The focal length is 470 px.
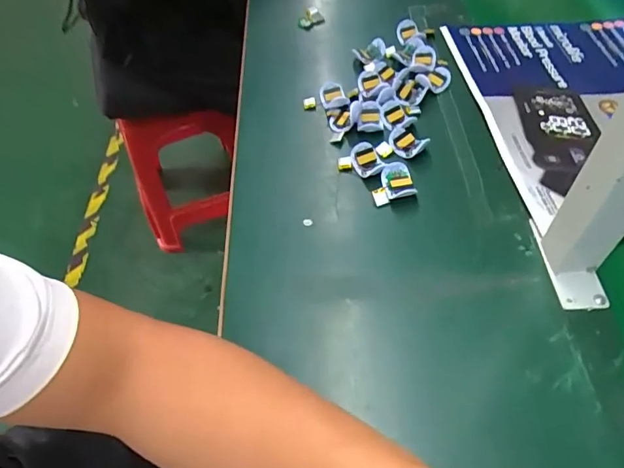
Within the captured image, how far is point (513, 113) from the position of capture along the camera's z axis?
21.49 inches

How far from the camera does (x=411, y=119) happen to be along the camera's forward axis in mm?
550

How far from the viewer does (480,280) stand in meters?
0.432

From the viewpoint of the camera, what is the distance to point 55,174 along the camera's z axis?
4.955 feet

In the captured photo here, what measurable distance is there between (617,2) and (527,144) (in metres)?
0.808

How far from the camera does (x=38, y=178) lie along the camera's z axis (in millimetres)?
1504

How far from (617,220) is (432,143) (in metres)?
0.215

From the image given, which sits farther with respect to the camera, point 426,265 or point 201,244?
point 201,244

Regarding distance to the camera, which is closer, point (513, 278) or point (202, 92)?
point (513, 278)

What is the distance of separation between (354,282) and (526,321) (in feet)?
0.499

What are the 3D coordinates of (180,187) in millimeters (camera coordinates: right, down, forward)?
(-481, -169, 1736)

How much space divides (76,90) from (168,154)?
0.420 meters

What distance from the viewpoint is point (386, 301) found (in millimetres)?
432

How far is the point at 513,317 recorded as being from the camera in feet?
1.332

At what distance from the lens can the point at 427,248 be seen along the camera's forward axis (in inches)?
17.93

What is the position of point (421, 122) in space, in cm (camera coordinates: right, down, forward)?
(12.8, -13.0, 55.4)

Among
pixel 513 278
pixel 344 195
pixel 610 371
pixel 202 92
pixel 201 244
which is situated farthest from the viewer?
pixel 201 244

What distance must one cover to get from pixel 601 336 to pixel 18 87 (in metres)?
1.506

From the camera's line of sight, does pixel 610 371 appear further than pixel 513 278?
No

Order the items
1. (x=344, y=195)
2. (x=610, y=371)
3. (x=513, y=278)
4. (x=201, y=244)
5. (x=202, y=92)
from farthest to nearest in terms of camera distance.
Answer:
(x=201, y=244), (x=202, y=92), (x=344, y=195), (x=513, y=278), (x=610, y=371)

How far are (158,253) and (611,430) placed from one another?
129.0cm

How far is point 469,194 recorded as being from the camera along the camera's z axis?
48.8 cm

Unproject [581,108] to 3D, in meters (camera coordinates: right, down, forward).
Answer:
(0.320, -0.149, 0.563)
